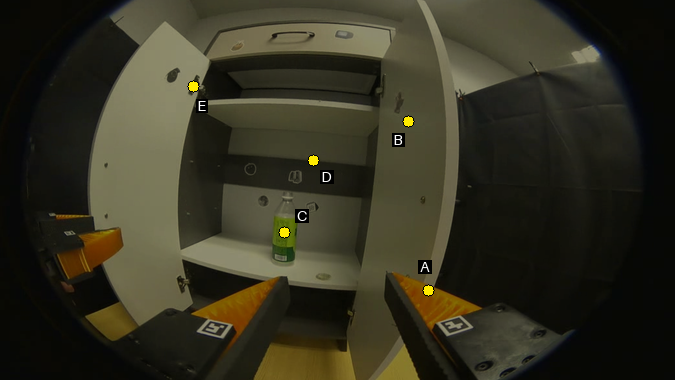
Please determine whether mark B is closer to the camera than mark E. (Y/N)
Y
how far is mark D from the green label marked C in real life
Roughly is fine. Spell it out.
Thirty-one centimetres
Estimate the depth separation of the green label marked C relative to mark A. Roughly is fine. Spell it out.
Thirty-nine centimetres
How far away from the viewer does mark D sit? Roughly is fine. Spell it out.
Seventy centimetres
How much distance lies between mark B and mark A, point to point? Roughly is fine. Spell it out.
Twenty-four centimetres
